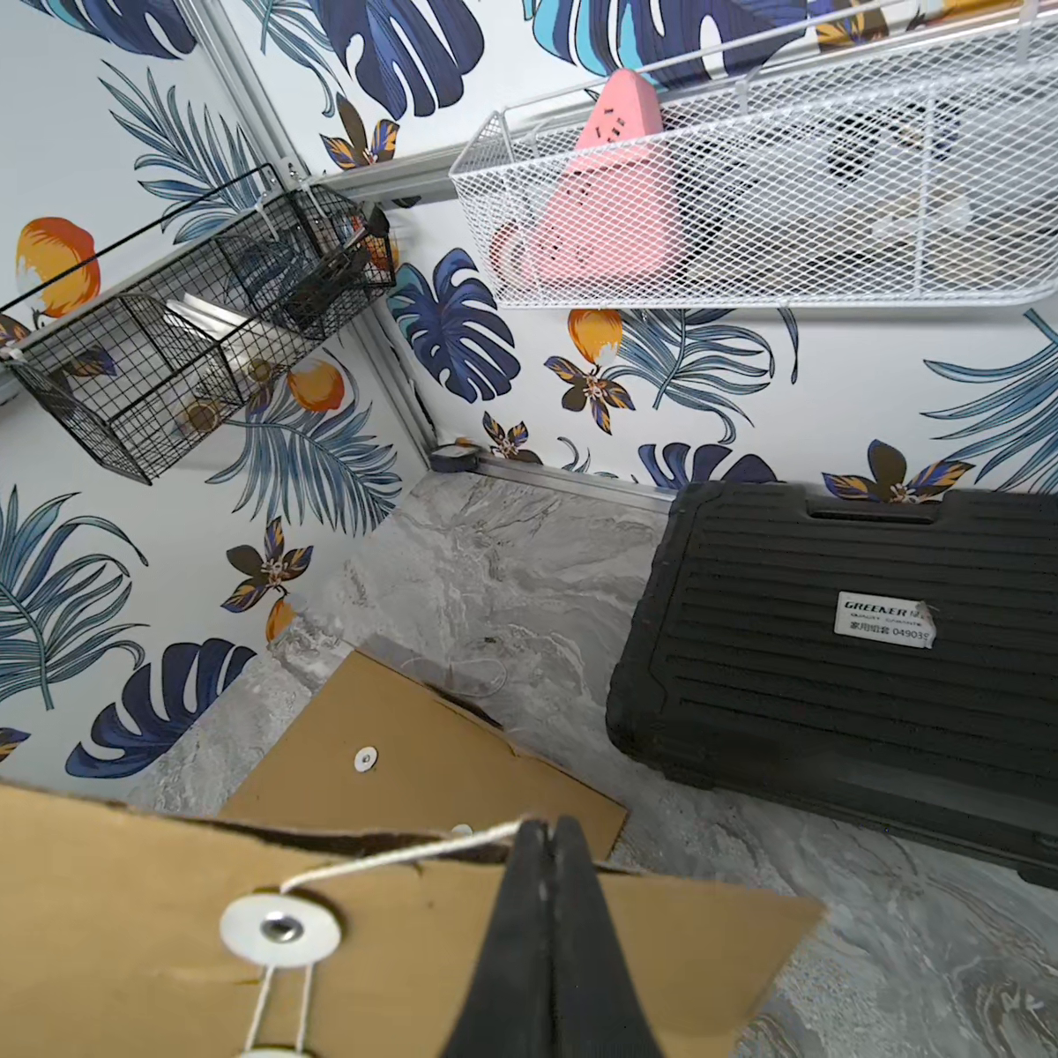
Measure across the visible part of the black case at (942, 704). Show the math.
Physical size ≈ 28.7 cm
Opposite edges: (904, 837), (1003, 494)
Size in pixels = √((1003 - 904)² + (837 - 494)²) = 357 px
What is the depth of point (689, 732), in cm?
45.2
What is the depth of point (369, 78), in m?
0.595
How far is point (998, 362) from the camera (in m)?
0.469
